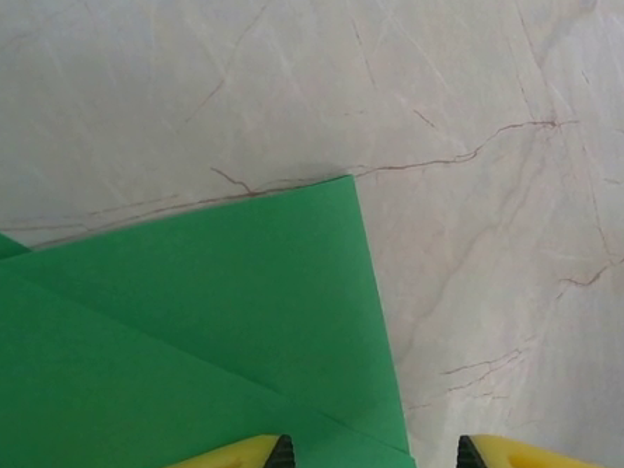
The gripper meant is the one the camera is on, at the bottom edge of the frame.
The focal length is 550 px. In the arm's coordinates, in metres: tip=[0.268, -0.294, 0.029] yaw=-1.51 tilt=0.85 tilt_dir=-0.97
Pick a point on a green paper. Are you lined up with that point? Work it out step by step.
Green paper: pixel (58, 404)
Spot straight below the gripper: (324, 442)
Gap right in the picture ≈ -0.044 m
Gap up in the picture ≈ 0.018 m
Picture right, in the arm's axes = (cos(yaw), sin(yaw)) = (cos(-1.51), sin(-1.51)) = (0.061, -0.998)
Picture up, in the arm's axes = (-sin(yaw), cos(yaw)) = (0.998, 0.061)
Move = gap right × picture right + gap up × picture up = -0.044 × (0.061, -0.998) + 0.018 × (0.998, 0.061) = (0.015, 0.045) m
New position = tip + move = (0.268, -0.294) + (0.015, 0.045) = (0.283, -0.249) m
Distance to move = √(0.015² + 0.045²) = 0.047 m
Lined up (within 0.02 m)? 0.047 ≥ 0.02, so no
